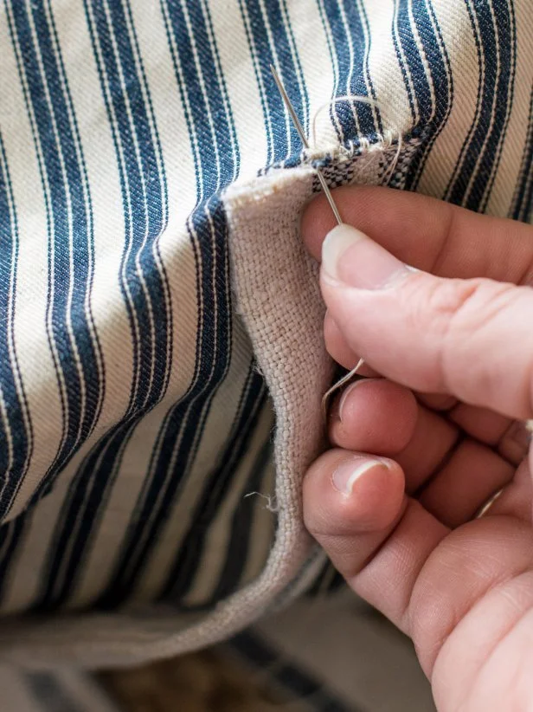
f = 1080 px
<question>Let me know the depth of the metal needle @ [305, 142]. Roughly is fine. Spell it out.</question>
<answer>one hundred seventy-one millimetres</answer>
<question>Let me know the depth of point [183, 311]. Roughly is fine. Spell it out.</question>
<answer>one hundred seventy-four millimetres</answer>
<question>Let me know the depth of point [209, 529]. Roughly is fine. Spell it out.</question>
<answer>two hundred twenty-six millimetres</answer>
